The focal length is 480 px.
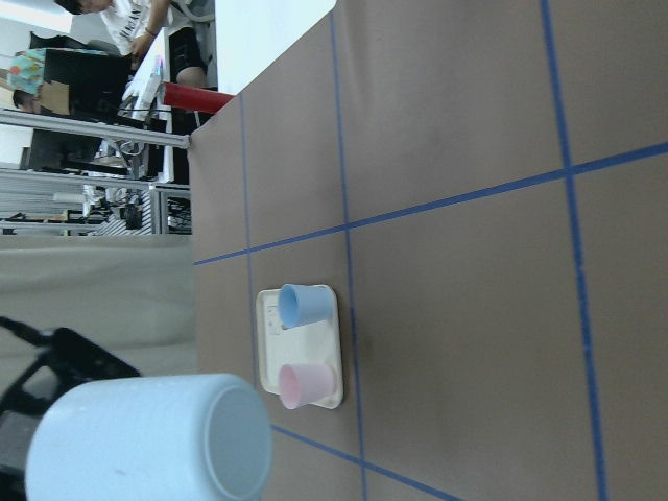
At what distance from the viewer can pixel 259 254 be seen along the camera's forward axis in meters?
1.12

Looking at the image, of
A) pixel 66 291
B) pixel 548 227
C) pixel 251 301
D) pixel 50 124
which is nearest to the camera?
pixel 548 227

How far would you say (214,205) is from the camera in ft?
4.44

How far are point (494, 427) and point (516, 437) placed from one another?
3.1 cm

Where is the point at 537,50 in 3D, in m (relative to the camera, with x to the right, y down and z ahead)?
(0.228, -0.224, 0.545)

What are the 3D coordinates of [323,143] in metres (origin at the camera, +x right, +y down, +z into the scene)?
(-0.023, -0.198, 0.905)

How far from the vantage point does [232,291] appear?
1.25 metres

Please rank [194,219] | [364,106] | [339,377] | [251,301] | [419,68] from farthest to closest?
[194,219]
[251,301]
[339,377]
[364,106]
[419,68]

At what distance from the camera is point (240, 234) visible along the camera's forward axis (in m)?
1.21

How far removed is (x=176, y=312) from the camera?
2022 mm

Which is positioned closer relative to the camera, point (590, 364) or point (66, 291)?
point (590, 364)

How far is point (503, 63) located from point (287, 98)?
0.54m

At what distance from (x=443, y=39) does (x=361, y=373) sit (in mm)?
525

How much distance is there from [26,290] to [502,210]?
5.744ft

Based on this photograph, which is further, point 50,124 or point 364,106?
point 50,124

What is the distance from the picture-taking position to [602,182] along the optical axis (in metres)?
0.48

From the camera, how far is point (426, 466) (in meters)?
0.68

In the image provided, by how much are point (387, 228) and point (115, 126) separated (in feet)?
3.29

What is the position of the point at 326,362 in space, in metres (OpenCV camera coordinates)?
(-0.017, 0.210, 0.890)

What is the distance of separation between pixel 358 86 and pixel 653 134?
479 millimetres

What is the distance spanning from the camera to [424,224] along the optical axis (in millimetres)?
688

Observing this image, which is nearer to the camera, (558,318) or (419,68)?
(558,318)

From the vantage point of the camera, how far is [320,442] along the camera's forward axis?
0.90m
